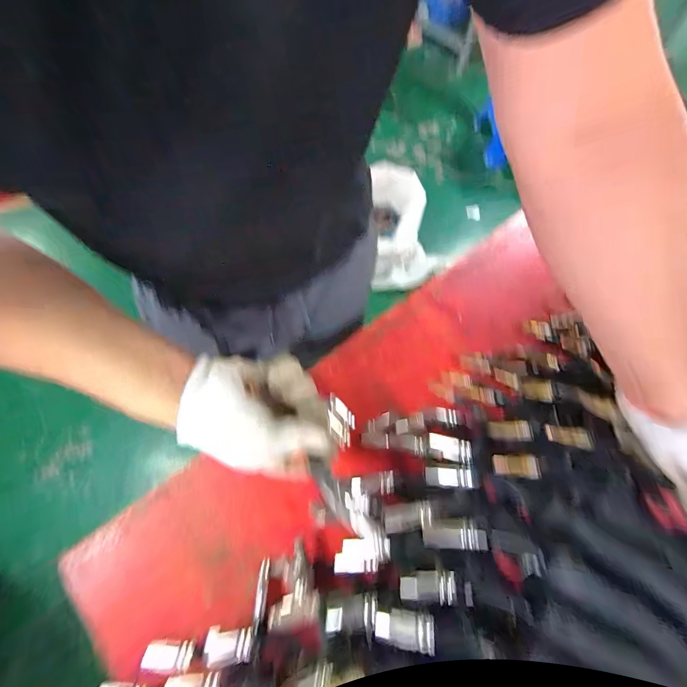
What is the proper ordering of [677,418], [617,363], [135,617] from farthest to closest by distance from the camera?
[135,617]
[617,363]
[677,418]

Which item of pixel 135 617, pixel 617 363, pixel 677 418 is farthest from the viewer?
pixel 135 617

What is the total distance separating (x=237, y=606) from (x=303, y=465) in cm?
24.4

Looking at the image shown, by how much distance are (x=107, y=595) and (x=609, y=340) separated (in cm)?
61.7

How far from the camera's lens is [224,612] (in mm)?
411

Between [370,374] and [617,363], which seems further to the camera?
[370,374]

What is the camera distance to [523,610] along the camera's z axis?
0.339 meters

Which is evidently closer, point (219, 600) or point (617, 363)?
point (617, 363)

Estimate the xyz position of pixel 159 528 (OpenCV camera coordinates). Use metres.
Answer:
(-0.243, 0.245, 0.450)

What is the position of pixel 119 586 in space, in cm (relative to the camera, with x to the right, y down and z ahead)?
(-27.5, 29.8, 41.8)

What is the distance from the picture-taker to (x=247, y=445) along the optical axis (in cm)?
30.0

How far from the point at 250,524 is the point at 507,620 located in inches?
12.19

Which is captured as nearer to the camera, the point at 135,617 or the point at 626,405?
the point at 626,405

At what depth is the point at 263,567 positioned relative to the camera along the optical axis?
42.7cm

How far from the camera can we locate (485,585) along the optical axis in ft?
1.172

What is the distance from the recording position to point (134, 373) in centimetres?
28.2

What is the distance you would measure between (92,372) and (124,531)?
11.51 inches

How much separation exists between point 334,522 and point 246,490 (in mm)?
128

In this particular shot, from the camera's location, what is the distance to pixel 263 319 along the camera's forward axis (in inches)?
19.24

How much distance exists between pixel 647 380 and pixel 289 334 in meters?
0.423

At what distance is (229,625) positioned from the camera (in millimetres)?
403

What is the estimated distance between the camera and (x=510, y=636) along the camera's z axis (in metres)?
0.330

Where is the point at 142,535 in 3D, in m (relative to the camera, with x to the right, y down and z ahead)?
(-0.263, 0.251, 0.445)
